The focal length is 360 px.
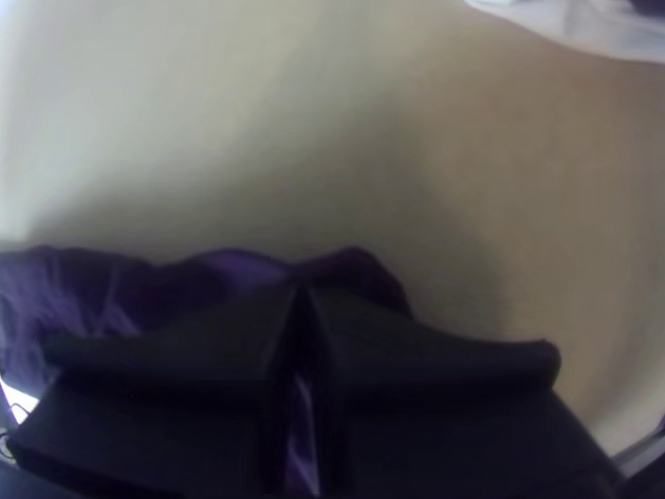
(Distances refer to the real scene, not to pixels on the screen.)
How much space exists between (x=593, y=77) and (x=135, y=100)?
0.977ft

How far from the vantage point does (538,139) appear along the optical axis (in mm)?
154

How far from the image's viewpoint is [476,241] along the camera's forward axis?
174 mm

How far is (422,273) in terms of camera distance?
186 mm

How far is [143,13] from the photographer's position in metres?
0.21

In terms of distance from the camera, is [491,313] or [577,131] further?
[491,313]

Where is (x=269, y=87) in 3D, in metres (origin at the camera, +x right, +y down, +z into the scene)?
(-0.036, -0.092, 0.191)

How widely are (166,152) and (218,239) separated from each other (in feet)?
0.23

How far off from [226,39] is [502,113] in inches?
6.64

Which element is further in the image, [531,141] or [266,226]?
[266,226]

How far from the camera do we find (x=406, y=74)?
167 millimetres

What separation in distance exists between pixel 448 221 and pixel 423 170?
2.9 cm

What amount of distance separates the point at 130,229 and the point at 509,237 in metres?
0.26

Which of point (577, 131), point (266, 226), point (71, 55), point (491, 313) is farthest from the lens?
point (71, 55)

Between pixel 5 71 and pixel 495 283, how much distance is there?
1.958 feet

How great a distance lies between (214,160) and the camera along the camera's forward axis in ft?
0.69

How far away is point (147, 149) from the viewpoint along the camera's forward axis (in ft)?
0.74

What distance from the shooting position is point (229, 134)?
0.20 m

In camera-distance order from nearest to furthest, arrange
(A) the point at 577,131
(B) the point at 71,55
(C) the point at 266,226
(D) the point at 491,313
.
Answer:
1. (A) the point at 577,131
2. (D) the point at 491,313
3. (C) the point at 266,226
4. (B) the point at 71,55

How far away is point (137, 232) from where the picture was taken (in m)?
0.24

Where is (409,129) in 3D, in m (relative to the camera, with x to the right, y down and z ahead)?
(0.040, -0.059, 0.173)

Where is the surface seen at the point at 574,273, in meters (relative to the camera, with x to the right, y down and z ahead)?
(0.127, 0.017, 0.161)
